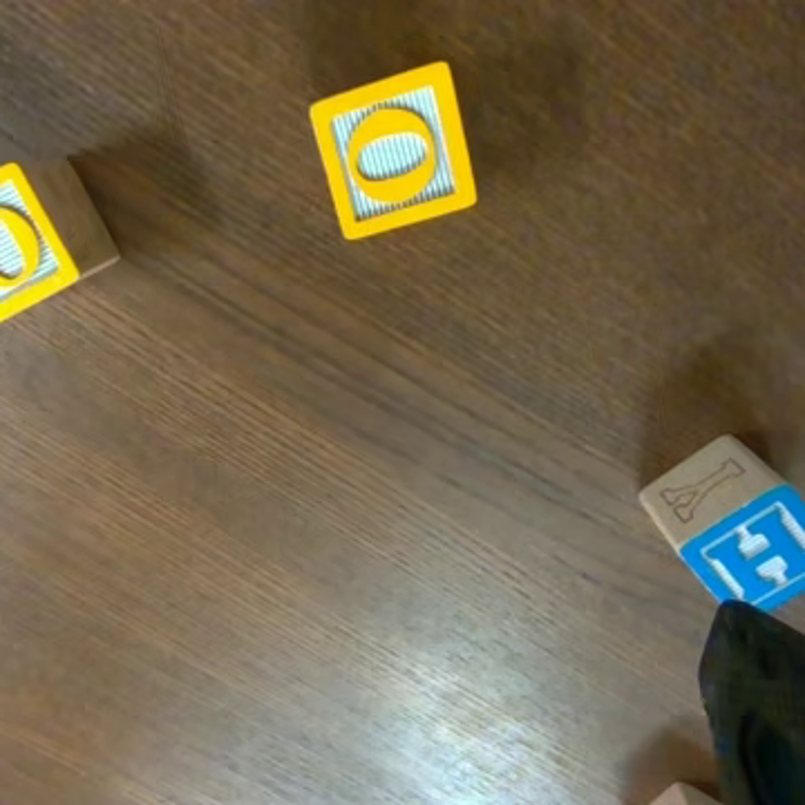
Operator: If the wrist rolled 180 degrees so the camera is upside down, would the yellow block at pixel (385, 124) show up to the right or left of the yellow-edged block at pixel (14, 233)?
Robot: left
Operator: The yellow-edged block at pixel (14, 233) lands on which side, left or right, if the image is flipped side-to-side?
Robot: right
